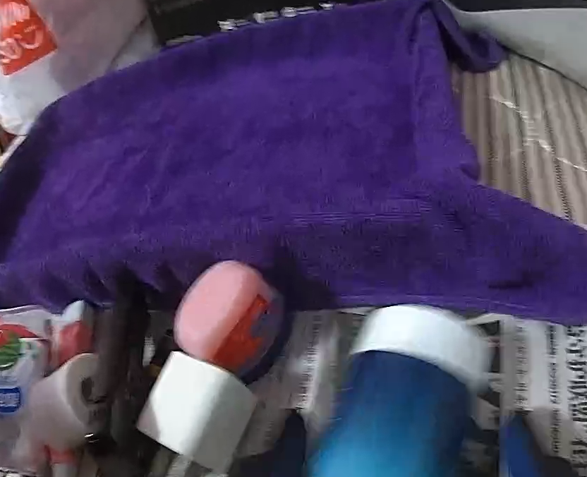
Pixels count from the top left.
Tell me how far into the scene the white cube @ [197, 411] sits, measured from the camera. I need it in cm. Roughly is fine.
about 12 cm
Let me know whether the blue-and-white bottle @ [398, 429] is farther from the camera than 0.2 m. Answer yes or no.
no
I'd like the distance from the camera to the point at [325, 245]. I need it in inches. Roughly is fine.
about 5 in
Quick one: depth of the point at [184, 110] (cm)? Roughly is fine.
about 30 cm
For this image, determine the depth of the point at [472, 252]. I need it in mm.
about 119 mm
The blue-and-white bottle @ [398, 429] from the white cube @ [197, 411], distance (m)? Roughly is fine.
about 0.06 m
